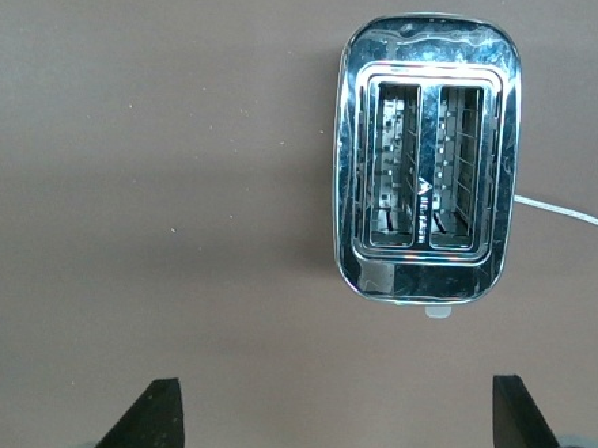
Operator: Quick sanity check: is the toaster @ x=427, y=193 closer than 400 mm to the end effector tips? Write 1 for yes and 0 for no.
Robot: 1
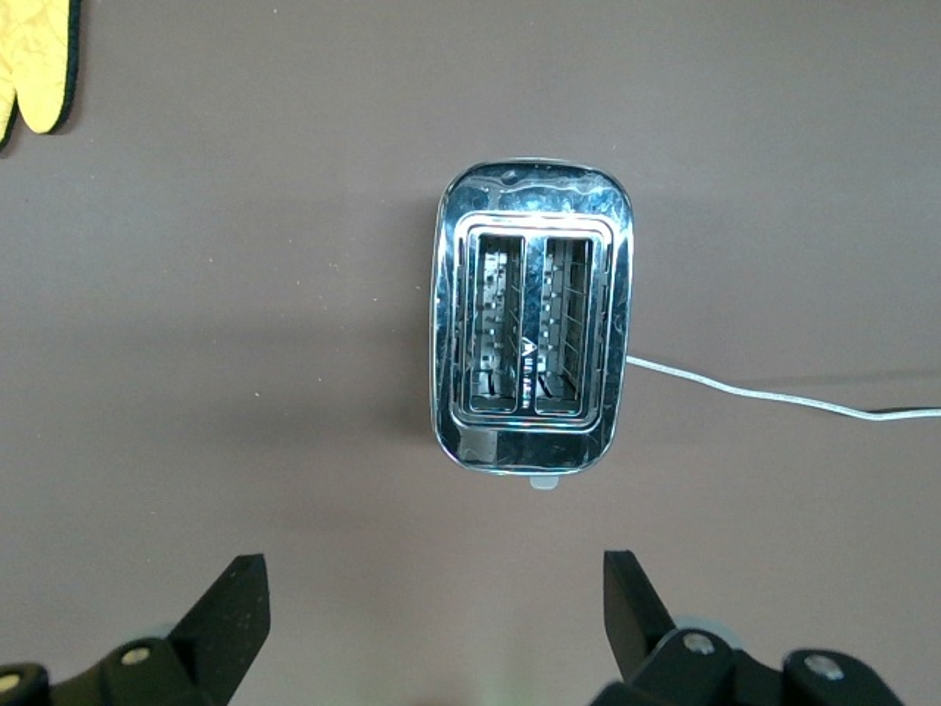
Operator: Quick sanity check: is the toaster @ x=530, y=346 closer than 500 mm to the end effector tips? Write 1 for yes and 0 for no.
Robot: 1
